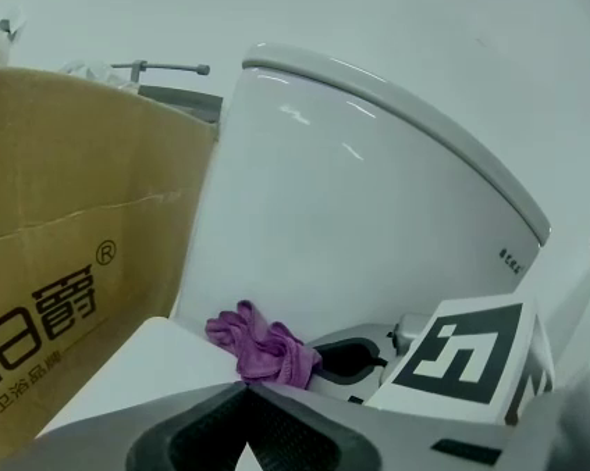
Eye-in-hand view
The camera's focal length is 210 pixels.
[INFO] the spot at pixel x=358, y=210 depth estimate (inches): 7.3
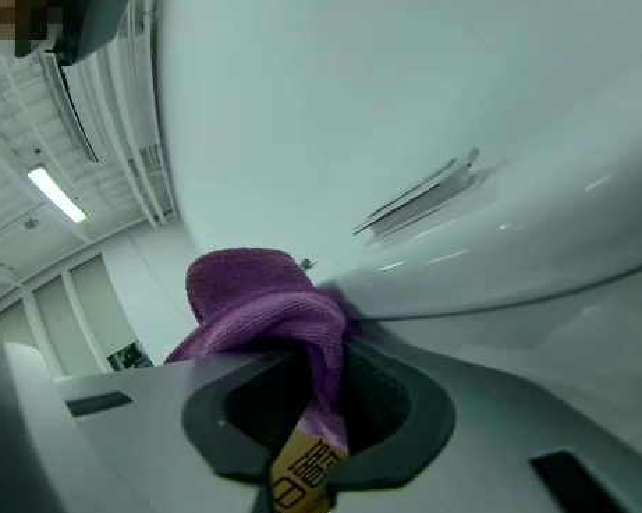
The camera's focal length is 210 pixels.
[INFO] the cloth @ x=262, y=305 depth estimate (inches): 3.7
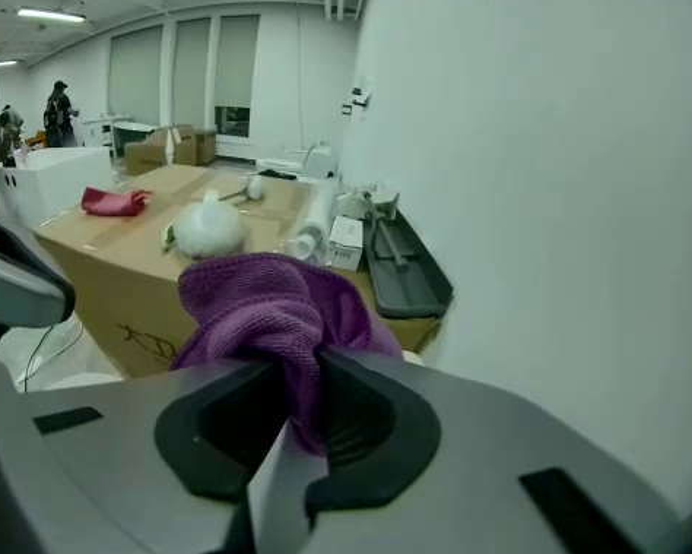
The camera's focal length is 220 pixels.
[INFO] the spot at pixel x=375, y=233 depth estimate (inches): 15.4
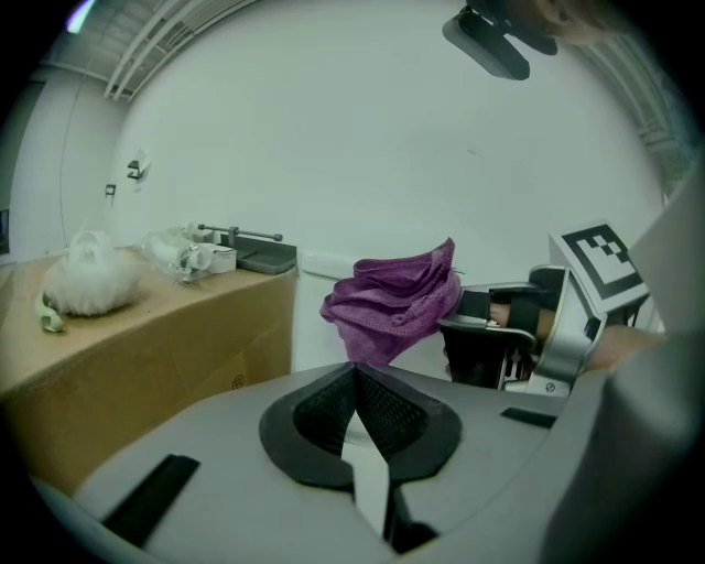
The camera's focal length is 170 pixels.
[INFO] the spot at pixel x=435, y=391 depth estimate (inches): 2.6
